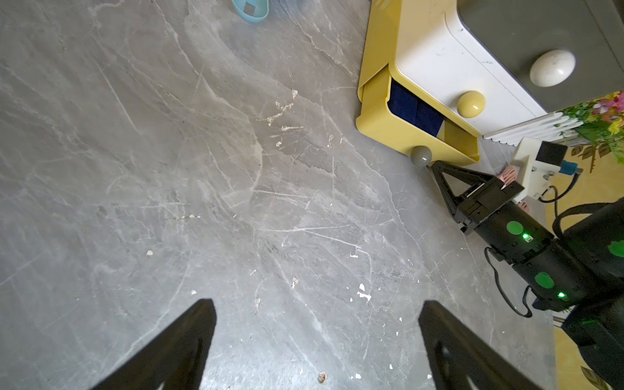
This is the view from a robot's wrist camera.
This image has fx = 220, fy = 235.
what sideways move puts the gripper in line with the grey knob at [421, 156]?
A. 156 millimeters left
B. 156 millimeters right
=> B
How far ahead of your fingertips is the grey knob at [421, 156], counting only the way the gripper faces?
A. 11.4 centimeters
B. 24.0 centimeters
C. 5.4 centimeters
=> B
